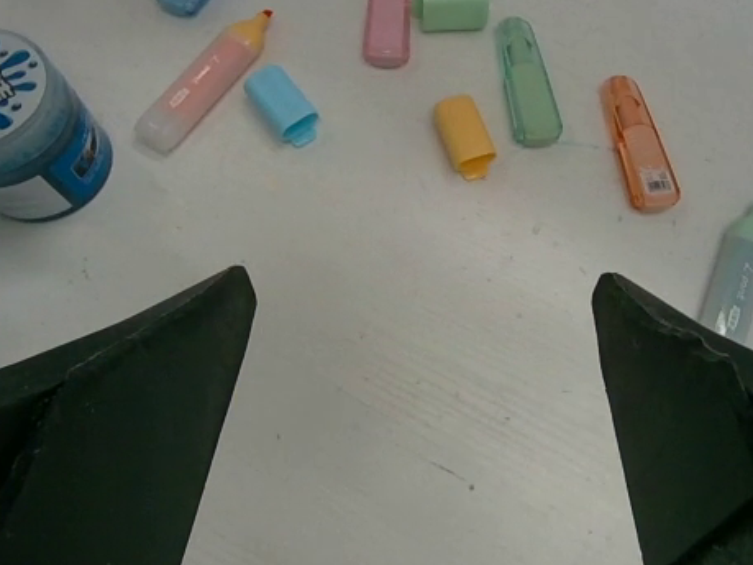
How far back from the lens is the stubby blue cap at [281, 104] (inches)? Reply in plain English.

About 13.3 in.

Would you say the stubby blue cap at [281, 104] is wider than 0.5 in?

yes

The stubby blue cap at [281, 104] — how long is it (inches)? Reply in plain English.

Probably 1.9 in.

